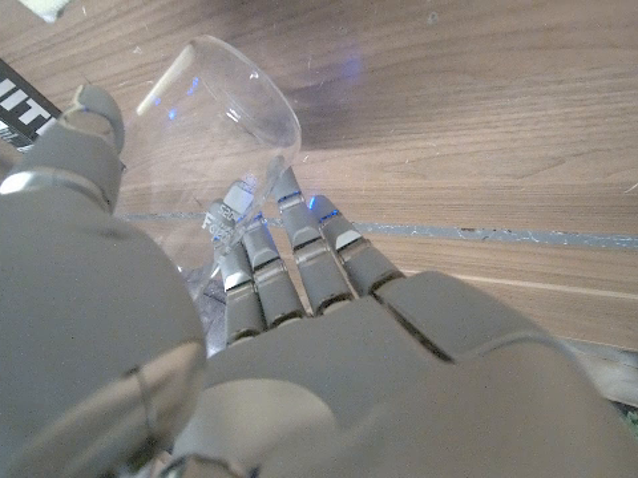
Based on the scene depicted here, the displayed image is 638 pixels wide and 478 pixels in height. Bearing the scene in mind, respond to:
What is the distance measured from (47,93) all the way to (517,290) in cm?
53.0

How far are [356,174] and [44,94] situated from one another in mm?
304

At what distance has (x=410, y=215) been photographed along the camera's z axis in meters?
0.299

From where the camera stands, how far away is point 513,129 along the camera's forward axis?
0.662 feet

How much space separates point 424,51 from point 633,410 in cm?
50.4

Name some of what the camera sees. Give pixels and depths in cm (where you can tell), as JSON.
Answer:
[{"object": "black label", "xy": [3, 92], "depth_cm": 22.9}, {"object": "beaker", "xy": [229, 113]}]

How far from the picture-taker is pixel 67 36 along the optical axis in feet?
0.658

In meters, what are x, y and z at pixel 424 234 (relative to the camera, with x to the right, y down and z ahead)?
(0.105, -0.004, 0.319)

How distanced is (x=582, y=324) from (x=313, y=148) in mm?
402

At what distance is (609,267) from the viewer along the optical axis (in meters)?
0.300

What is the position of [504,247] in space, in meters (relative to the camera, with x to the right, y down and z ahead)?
(0.174, 0.008, 0.309)

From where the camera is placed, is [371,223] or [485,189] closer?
[485,189]

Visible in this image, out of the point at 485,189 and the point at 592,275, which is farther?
the point at 592,275

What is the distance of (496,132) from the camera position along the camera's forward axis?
20.6 cm

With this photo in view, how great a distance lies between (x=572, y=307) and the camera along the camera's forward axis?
14.88 inches

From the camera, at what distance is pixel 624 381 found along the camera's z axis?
1.429 feet

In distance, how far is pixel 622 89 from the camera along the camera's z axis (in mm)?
172

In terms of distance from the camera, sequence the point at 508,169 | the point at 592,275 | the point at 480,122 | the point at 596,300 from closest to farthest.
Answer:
the point at 480,122 → the point at 508,169 → the point at 592,275 → the point at 596,300
